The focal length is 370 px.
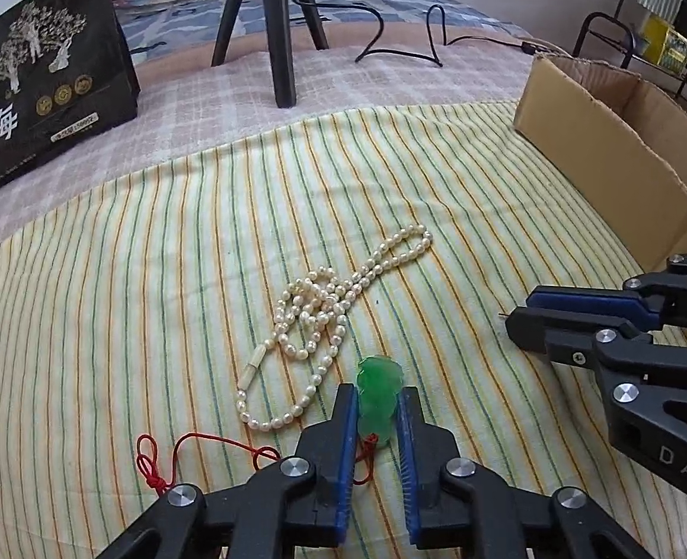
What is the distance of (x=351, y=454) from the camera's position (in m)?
0.08

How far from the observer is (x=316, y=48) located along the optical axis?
33.1 centimetres

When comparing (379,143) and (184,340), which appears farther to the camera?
(379,143)

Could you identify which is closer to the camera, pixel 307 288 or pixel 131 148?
pixel 307 288

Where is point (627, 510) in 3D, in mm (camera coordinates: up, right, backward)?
(-91, 112, -90)

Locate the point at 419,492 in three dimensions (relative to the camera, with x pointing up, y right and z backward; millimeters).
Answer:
(-44, 15, -65)

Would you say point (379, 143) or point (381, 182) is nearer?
point (381, 182)

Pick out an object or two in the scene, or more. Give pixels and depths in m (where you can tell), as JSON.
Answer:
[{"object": "green jade pendant", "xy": [378, 399], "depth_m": 0.114}, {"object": "pearl necklace", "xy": [326, 321]}]

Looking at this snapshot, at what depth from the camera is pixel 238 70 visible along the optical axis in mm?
296

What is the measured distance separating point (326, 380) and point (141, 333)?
3.19 inches

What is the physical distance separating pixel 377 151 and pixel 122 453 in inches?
7.83

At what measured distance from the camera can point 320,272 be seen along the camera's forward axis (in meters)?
0.15

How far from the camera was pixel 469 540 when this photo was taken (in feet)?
0.18

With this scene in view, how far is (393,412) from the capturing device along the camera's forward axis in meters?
0.11

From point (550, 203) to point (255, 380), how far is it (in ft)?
0.60

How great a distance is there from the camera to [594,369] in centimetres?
9.2

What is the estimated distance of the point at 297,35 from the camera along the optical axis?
0.36 metres

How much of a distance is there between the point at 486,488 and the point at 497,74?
38.5 cm
